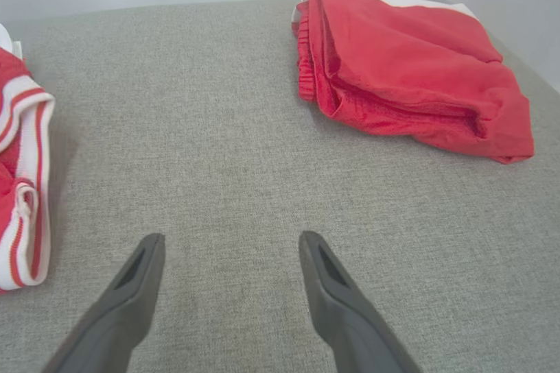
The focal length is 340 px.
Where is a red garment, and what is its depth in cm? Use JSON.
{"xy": [405, 76], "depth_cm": 21.0}
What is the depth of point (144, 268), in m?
0.091
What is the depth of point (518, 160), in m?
0.214
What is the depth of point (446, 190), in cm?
20.1
